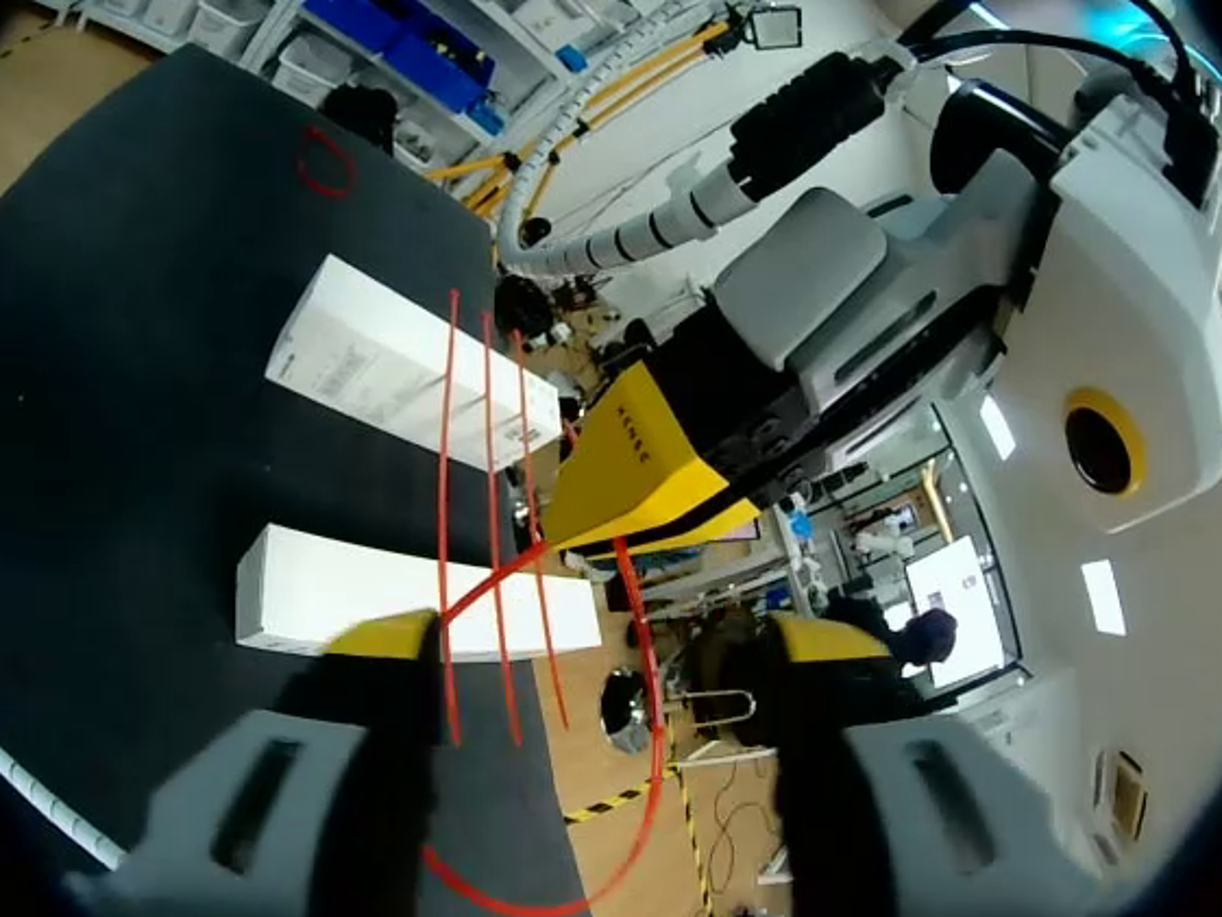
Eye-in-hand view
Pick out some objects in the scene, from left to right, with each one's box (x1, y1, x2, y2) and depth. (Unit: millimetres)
1. white cardboard box: [235, 525, 601, 662]; 192 mm
2. white cardboard box: [266, 257, 560, 470]; 317 mm
3. blue plastic bin: [386, 15, 494, 113]; 1155 mm

